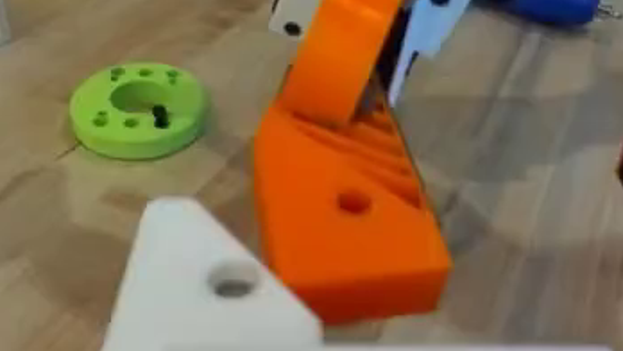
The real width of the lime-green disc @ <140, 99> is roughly 8.6 centimeters.
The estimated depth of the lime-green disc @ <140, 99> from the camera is 45.6 centimeters.
